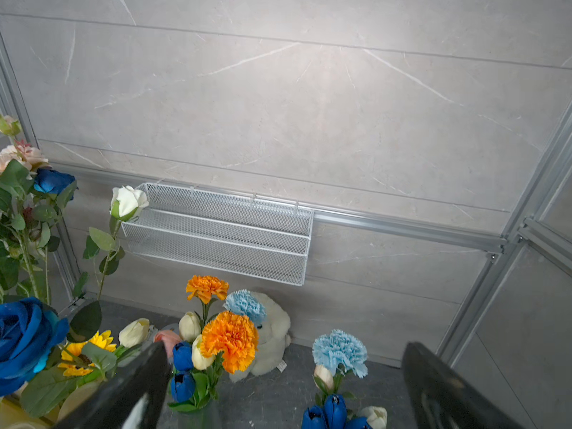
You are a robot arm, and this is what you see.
What forward distance along the gripper's pointing direction separates the fingertips from the white bloom at [132, 335]? 7.7 inches.
Does the white bloom at [132, 335] lie on the left-hand or right-hand side of the gripper? Left.
